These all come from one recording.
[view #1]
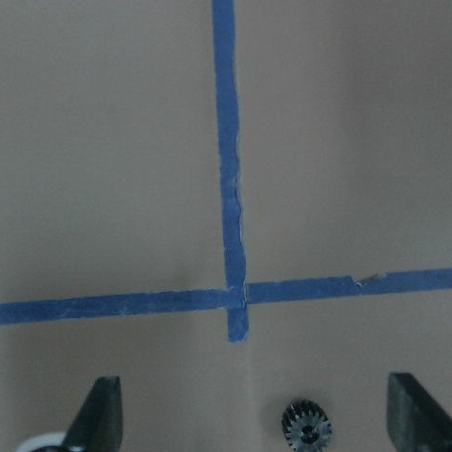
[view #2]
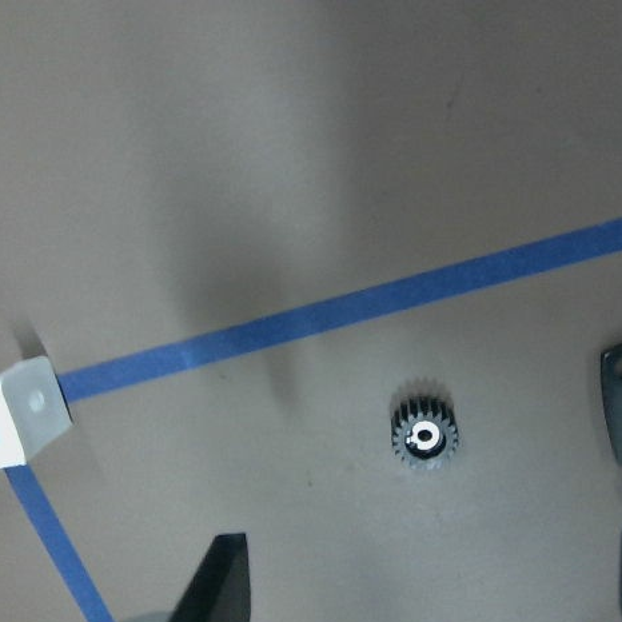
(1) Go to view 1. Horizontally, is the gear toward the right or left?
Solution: right
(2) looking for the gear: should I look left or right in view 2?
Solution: right
